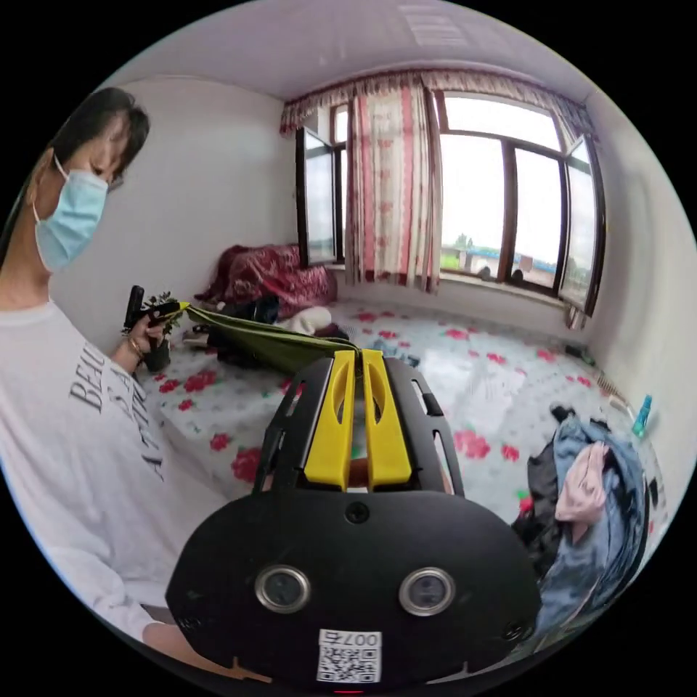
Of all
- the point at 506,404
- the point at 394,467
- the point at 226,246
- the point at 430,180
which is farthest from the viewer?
the point at 226,246

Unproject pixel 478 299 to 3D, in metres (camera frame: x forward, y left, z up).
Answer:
(1.518, -1.141, 0.476)

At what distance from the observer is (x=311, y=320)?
91.6 cm

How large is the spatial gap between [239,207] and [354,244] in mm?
1113

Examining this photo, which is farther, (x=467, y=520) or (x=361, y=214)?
(x=361, y=214)

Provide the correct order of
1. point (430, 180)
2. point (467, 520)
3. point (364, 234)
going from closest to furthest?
point (467, 520) → point (430, 180) → point (364, 234)

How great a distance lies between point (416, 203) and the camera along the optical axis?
1319 millimetres

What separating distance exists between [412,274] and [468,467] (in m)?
1.539

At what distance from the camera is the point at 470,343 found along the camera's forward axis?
1.267 meters

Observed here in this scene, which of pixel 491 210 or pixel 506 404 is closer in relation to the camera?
pixel 506 404

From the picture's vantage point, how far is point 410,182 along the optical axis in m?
1.266

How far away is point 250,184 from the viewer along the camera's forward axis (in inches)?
52.85

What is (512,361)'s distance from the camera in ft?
3.439

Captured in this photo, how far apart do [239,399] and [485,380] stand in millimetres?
1163

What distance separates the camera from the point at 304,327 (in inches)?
34.56

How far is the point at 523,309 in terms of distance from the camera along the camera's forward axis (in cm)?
134.3

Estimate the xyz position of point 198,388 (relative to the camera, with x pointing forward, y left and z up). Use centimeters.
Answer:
(82.1, 71.2, -16.5)

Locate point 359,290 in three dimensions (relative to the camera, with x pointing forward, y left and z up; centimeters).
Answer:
(198.7, -13.2, 64.0)

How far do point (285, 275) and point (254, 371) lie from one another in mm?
989

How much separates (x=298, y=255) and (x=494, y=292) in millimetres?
1768

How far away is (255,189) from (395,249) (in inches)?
56.11

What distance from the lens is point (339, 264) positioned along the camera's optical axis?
2.066 m

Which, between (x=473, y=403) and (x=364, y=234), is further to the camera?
(x=364, y=234)
